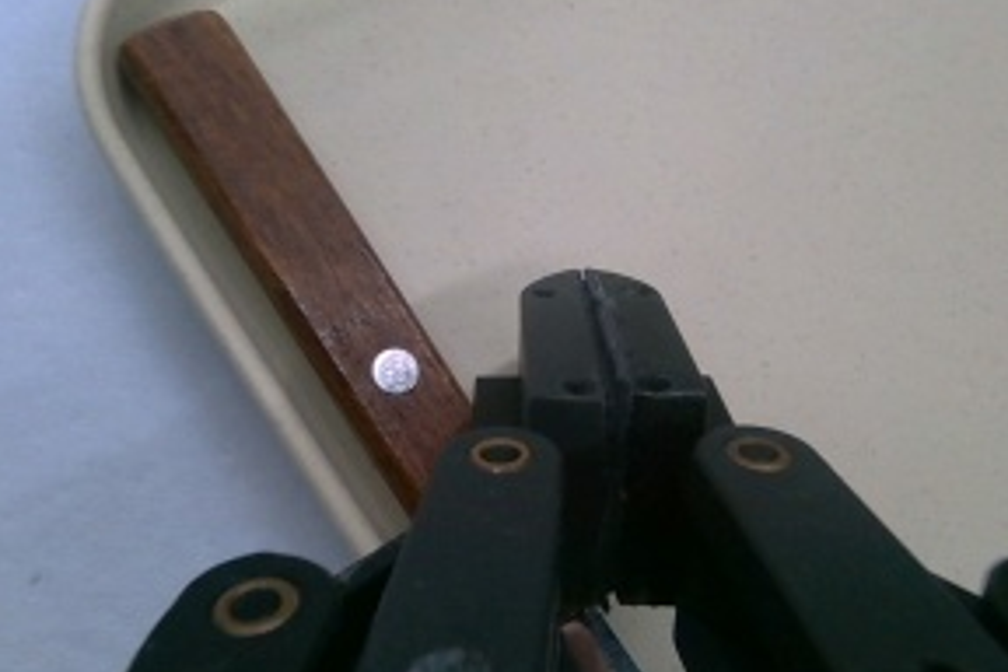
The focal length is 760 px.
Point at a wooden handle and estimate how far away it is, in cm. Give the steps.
Location: (250, 159)
Opposite edges: (261, 279), (353, 221)
Size in pixels = √((353 − 261)² + (279 − 221)²) = 109 px
Physical size ≈ 1.4 cm
Distance from the camera = focal length × physical size ÷ size in pixels = 760 × 1.4 ÷ 109 = 9.8 cm
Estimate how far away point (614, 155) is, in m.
0.132
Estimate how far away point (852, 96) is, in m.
0.152
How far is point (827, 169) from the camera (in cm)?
14.3
